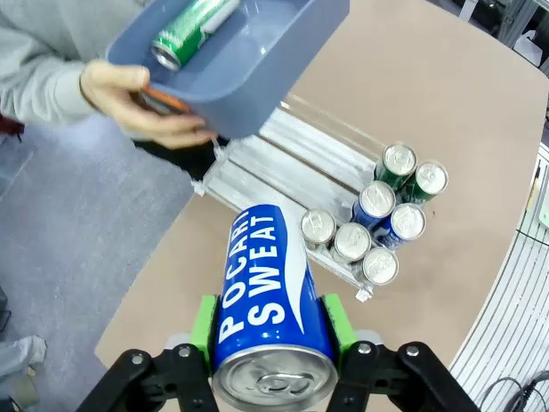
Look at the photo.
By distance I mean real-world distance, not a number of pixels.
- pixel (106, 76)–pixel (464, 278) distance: 63.9 centimeters
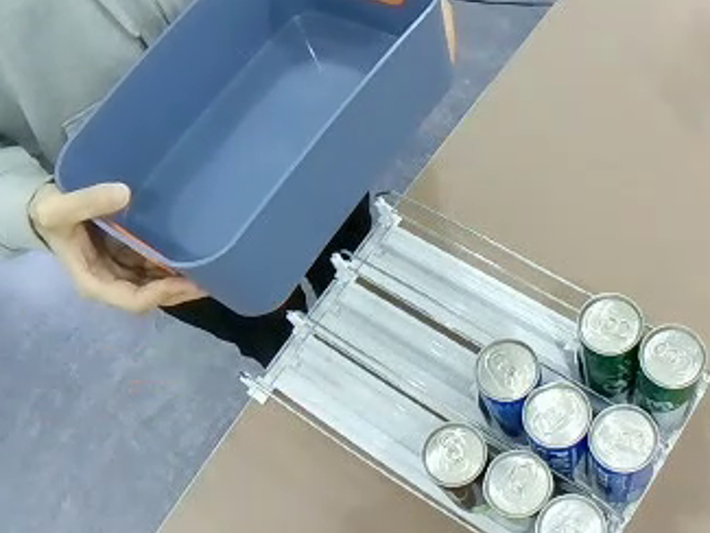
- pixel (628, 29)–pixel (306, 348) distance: 53.0 centimeters
